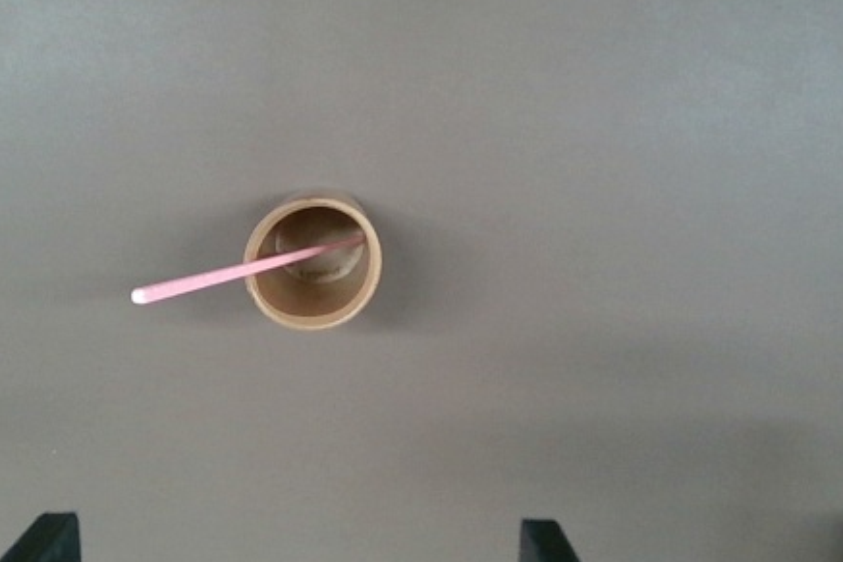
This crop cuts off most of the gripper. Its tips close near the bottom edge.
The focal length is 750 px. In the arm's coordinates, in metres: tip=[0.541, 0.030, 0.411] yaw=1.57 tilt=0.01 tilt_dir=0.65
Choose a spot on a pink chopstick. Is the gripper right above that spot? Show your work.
Pink chopstick: at (172, 288)
Where the gripper would land: (333, 280)
Gap right in the image: about -0.079 m
Gap up in the image: about 0.021 m
Image right, in the arm's axes = (cos(yaw), sin(yaw)) = (cos(1.57), sin(1.57)) = (0.001, 1.000)
Image up, in the arm's axes = (-sin(yaw), cos(yaw)) = (-1.000, 0.001)
Move = gap right * image right + gap up * image up = -0.079 * (0.001, 1.000) + 0.021 * (-1.000, 0.001) = (-0.021, -0.079) m
Goal = tip + move = (0.541, 0.030) + (-0.021, -0.079) = (0.520, -0.049) m
Length of the move = sqrt((-0.021)^2 + (-0.079)^2) = 0.082 m
Lined up (within 0.02 m)? 0.082 >= 0.02, so no
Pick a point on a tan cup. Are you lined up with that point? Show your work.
Tan cup: at (305, 300)
Where the gripper would land: (333, 280)
Gap right in the image: about -0.019 m
Gap up in the image: about -0.007 m
Image right, in the arm's axes = (cos(yaw), sin(yaw)) = (cos(1.57), sin(1.57)) = (0.001, 1.000)
Image up, in the arm's axes = (-sin(yaw), cos(yaw)) = (-1.000, 0.001)
Move = gap right * image right + gap up * image up = -0.019 * (0.001, 1.000) + (-0.007) * (-1.000, 0.001) = (0.007, -0.019) m
Goal = tip + move = (0.541, 0.030) + (0.007, -0.019) = (0.548, 0.011) m
Length of the move = sqrt(0.007^2 + (-0.019)^2) = 0.02025 m
Lined up (within 0.02 m)? 0.02025 >= 0.02, so no
